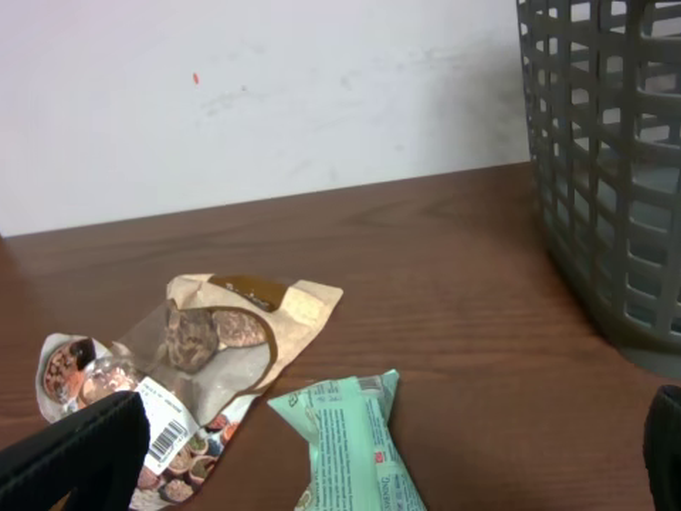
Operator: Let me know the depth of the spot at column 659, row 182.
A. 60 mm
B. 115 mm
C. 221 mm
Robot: C
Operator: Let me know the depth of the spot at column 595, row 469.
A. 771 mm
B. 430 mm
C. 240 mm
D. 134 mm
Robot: C
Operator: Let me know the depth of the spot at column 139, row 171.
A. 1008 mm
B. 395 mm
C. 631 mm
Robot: C
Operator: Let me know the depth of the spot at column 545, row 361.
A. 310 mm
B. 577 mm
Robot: A
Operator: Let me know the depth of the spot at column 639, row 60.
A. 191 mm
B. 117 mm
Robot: A
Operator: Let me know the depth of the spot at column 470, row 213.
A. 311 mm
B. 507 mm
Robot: B
